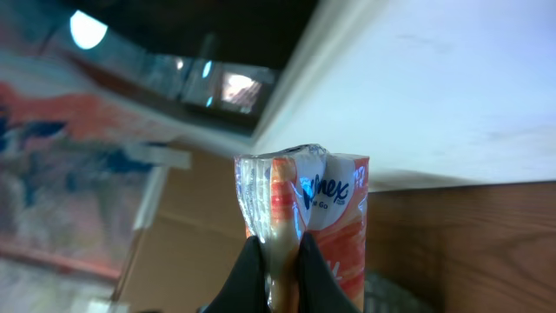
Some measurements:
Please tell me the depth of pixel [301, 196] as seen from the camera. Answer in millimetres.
approximately 87 millimetres
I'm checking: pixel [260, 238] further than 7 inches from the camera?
nope
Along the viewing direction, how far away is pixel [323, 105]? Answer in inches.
approximately 13.8 inches
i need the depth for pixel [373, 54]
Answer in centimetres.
approximately 22.7 centimetres
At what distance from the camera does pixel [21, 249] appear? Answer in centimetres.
approximately 76.9 centimetres
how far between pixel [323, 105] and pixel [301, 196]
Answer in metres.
approximately 0.279 metres
